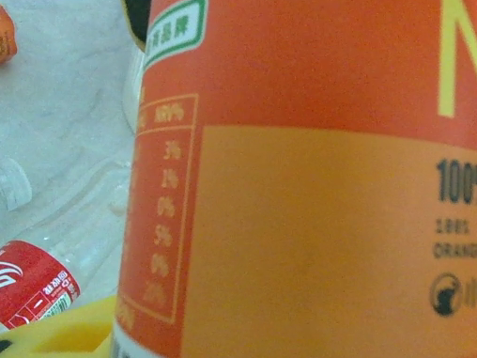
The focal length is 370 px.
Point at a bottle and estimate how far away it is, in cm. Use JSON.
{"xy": [39, 272], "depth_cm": 23.6}
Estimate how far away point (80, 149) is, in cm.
37.8
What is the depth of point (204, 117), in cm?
4.5
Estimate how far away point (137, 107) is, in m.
0.426
